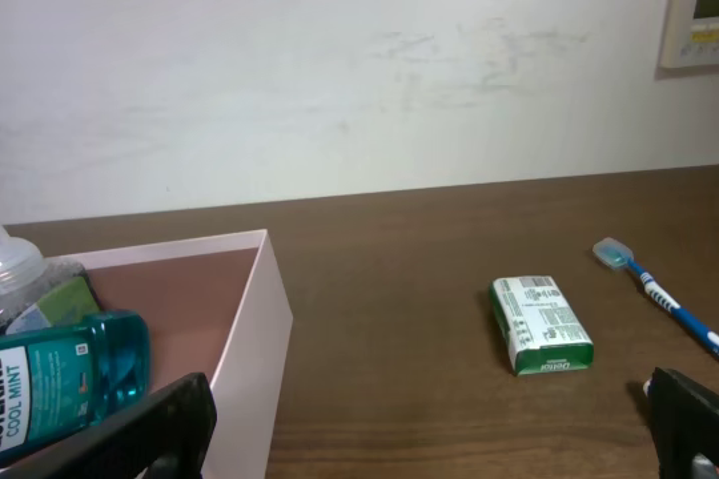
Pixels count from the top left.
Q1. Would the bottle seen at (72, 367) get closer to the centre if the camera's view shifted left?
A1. Yes.

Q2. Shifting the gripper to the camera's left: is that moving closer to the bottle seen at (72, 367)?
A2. Yes.

